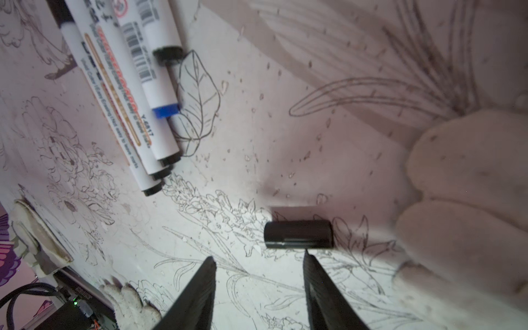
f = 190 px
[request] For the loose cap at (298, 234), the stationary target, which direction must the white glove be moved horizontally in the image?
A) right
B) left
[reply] B
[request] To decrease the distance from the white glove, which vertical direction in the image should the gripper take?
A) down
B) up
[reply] B
